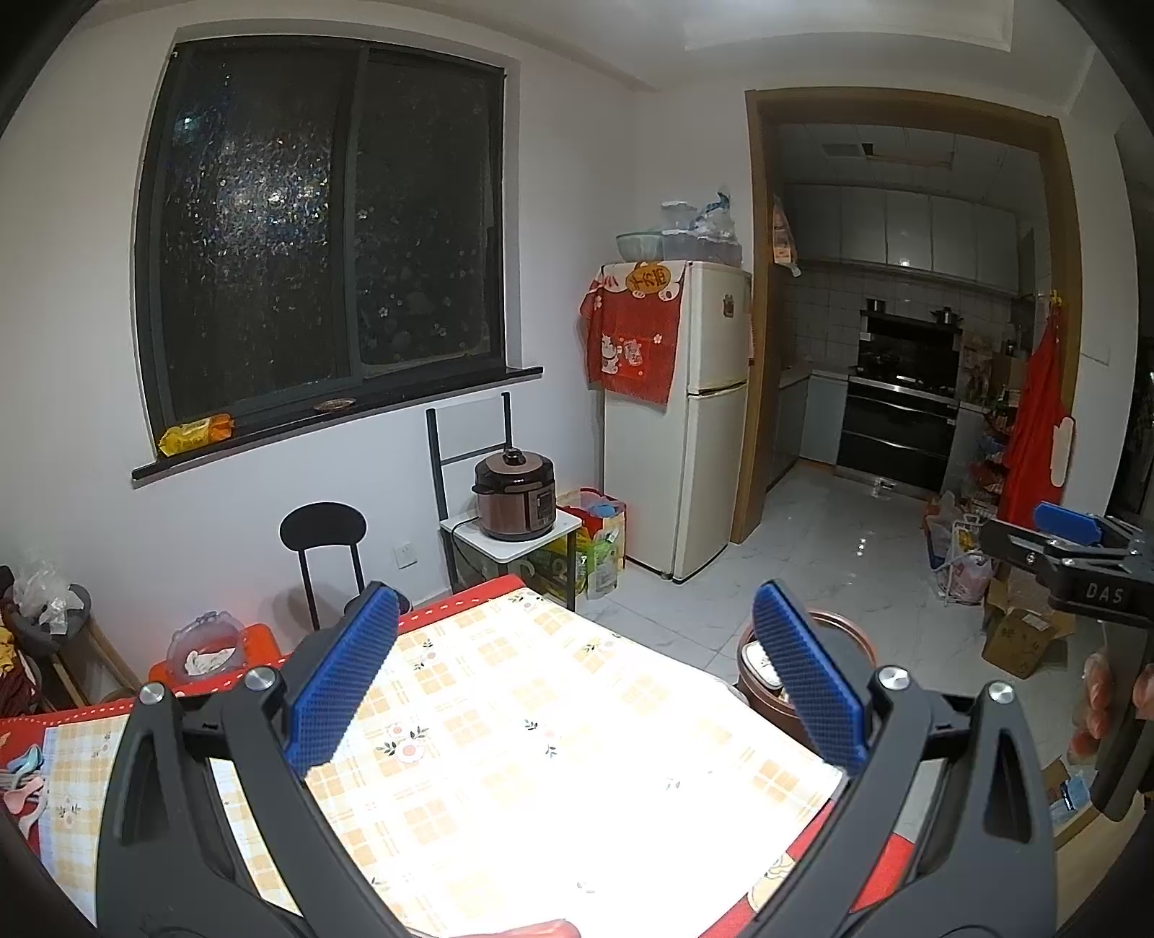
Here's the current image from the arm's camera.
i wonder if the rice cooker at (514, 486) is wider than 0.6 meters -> nope
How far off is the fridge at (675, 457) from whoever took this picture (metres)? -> 1.77 meters
